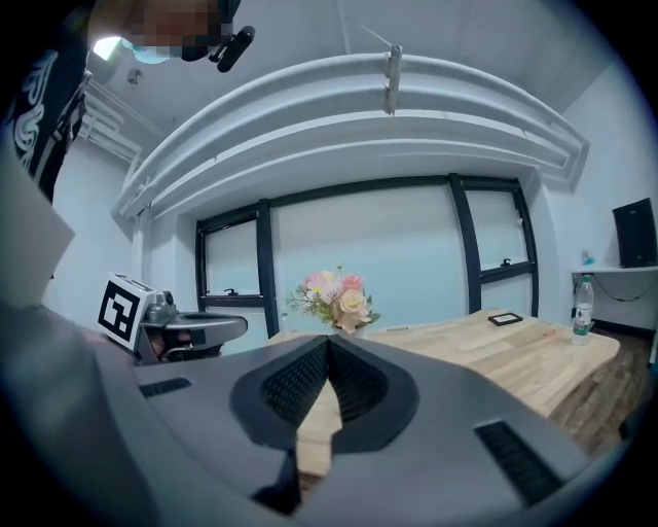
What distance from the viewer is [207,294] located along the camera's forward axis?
139.7 centimetres

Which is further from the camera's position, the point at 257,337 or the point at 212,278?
the point at 212,278

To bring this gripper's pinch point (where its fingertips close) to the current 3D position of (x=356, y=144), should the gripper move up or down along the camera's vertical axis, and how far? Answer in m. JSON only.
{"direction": "up", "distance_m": 0.857}

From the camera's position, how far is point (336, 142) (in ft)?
3.117

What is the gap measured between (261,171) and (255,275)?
872mm

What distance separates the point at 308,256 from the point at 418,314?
3.315 feet

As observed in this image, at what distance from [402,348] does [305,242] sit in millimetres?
1024

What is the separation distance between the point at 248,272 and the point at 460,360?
154.6 centimetres

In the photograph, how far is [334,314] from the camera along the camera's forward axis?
276 mm

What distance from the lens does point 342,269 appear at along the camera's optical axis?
1.224m

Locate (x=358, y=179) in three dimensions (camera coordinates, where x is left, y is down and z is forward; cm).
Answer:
(-23.3, -65.4, 116.8)

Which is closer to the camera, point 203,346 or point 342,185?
point 203,346

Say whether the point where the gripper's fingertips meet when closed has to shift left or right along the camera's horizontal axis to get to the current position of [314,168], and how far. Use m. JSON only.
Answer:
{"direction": "left", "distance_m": 0.100}

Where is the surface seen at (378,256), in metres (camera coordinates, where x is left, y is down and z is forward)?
(-0.386, -0.027, 1.185)

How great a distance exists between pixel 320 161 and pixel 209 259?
1.497 meters

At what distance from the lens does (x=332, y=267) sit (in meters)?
1.239

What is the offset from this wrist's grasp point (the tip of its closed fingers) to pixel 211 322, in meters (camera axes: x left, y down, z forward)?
(0.142, 0.026, 0.054)

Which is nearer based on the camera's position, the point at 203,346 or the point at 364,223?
the point at 203,346

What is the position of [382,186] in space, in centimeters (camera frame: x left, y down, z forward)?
(-44.1, -60.6, 117.7)

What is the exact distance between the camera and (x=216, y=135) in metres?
0.716

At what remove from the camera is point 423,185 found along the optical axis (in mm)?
1151

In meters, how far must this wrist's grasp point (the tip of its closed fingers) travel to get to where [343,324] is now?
0.171

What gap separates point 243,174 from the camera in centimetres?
106.2

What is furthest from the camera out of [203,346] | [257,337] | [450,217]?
[257,337]

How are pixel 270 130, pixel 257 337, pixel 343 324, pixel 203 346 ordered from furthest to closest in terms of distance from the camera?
pixel 257 337
pixel 270 130
pixel 343 324
pixel 203 346

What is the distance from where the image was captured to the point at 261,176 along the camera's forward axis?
1.026m

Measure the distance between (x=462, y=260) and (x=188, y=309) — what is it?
258.7 cm
